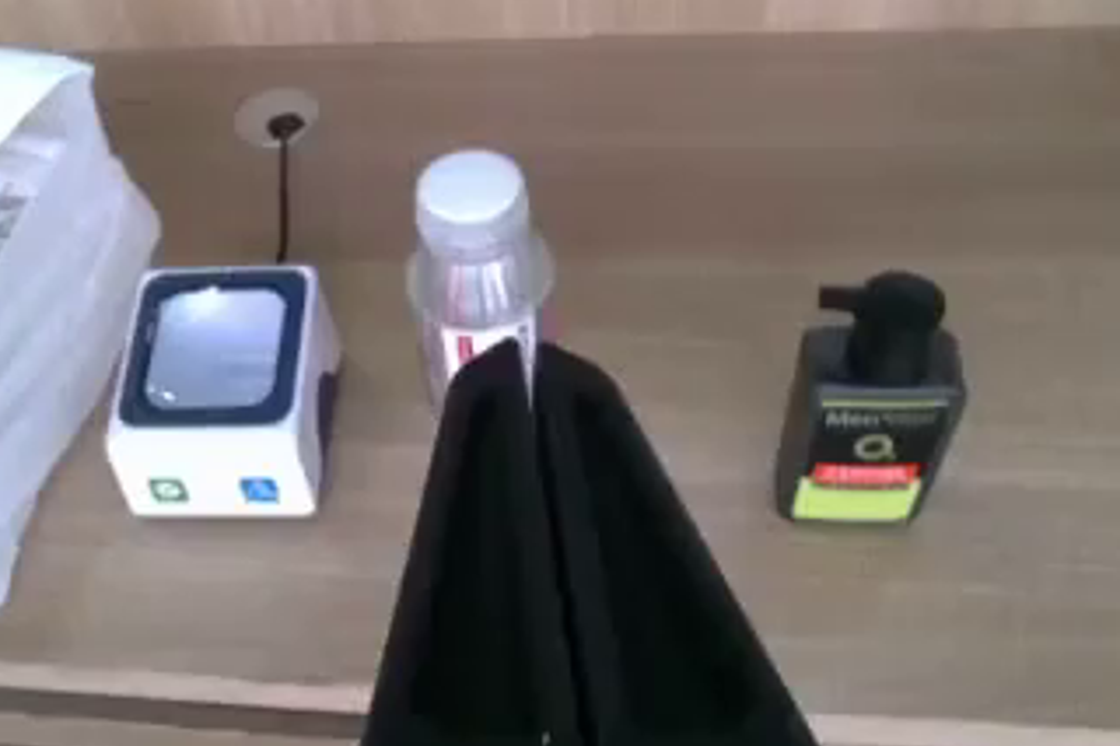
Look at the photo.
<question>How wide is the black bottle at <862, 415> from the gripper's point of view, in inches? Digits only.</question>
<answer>2.6</answer>
